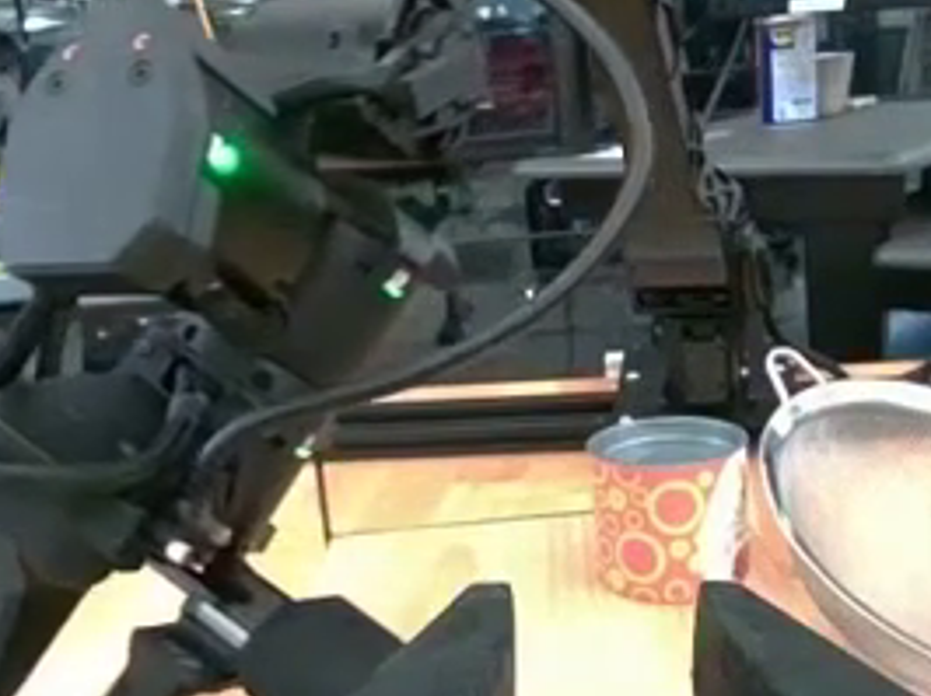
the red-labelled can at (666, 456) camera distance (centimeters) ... 45.6
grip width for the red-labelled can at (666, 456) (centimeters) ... 5.7
